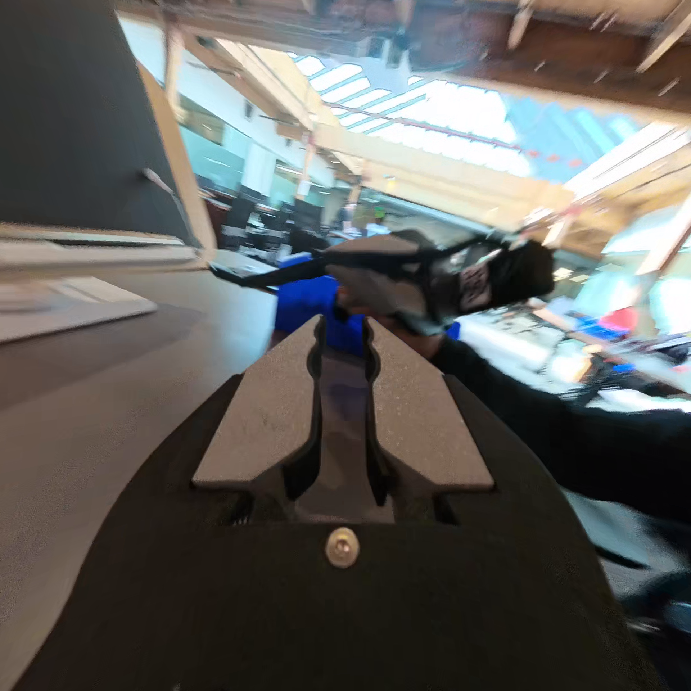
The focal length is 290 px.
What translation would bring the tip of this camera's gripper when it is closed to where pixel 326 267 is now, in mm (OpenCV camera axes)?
(-12, -36, 37)

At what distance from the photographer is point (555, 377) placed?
375.0 centimetres

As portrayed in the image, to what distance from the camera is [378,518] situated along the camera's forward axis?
7.93 inches

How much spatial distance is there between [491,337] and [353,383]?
17.166 ft

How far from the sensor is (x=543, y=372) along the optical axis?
152.28 inches

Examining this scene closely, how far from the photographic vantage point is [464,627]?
0.04m

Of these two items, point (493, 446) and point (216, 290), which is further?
point (216, 290)

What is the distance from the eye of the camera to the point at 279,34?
3921mm

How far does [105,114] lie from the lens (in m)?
0.28

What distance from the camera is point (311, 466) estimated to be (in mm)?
75

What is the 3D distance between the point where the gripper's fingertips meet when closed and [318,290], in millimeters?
273

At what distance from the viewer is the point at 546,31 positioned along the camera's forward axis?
120.57 inches

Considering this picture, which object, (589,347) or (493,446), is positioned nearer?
(493,446)

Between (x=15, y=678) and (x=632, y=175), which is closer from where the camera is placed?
(x=15, y=678)

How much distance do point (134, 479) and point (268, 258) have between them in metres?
4.44

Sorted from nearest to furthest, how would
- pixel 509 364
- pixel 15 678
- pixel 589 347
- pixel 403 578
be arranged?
1. pixel 403 578
2. pixel 15 678
3. pixel 589 347
4. pixel 509 364

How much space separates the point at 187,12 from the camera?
4150 mm

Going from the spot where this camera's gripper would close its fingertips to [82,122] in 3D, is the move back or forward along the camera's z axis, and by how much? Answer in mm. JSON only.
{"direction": "forward", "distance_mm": 104}

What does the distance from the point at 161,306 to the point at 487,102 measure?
588.6cm

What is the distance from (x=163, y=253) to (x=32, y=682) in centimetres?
32.5

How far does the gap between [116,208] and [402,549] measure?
0.36m

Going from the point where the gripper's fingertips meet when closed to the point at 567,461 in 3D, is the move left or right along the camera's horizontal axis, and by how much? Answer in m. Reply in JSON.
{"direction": "right", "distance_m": 0.253}

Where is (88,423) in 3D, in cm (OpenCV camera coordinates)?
(-17.4, 5.3, 19.7)

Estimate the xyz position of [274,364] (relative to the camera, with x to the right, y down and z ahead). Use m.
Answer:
(-0.024, 0.006, 0.098)

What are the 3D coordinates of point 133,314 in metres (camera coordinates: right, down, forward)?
(-0.254, -0.037, 0.348)

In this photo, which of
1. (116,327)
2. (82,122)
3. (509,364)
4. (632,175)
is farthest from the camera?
(632,175)

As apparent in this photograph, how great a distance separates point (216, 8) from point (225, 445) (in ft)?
20.60
